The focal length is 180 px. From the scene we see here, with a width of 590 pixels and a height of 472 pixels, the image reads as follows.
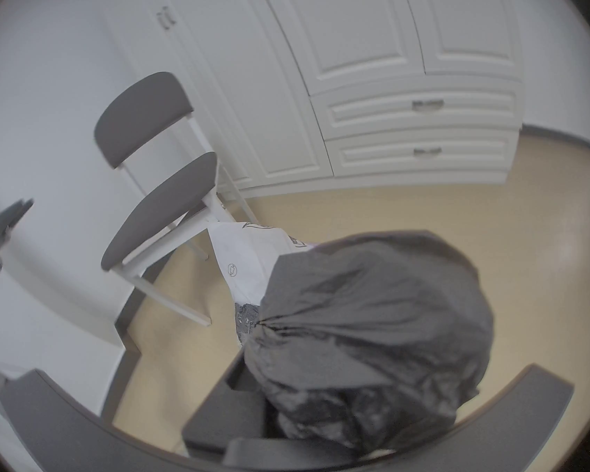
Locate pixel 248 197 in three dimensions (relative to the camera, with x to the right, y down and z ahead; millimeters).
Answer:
(-293, -247, 1110)

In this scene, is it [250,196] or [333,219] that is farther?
[250,196]

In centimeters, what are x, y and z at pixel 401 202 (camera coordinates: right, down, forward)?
(43.3, -13.0, 67.2)

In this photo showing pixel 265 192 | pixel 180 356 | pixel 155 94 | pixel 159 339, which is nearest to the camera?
pixel 155 94

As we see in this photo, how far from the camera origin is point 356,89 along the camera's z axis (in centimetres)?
47.8

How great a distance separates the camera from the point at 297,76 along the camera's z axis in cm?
49.3

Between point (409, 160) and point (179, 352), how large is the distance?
1.193m

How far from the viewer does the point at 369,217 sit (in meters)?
0.687

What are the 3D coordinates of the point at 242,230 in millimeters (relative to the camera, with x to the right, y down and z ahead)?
(-36, -4, 120)

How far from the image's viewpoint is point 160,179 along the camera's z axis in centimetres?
95.9

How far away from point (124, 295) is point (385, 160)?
1478 millimetres

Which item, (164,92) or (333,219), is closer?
(164,92)

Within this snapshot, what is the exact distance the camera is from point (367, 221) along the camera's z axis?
0.677 metres

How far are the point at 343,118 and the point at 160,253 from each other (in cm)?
72.0

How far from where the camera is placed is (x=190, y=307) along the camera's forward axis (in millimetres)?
699

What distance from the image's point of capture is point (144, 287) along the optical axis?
1.337ft

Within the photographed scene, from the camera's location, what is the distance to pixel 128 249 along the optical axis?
0.306 meters

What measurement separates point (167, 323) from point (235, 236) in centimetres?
89.0

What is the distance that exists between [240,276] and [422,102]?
71.9 centimetres

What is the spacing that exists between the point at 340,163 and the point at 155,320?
1.174 m

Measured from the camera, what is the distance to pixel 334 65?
0.438 meters

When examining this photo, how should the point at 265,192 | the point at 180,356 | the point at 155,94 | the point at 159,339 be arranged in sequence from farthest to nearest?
the point at 265,192 → the point at 159,339 → the point at 180,356 → the point at 155,94

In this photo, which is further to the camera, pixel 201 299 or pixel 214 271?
pixel 214 271
